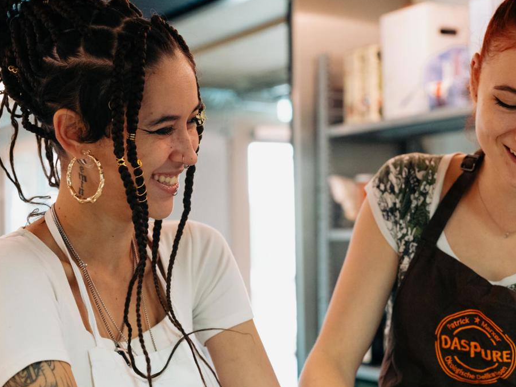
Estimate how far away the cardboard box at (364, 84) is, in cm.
291.8
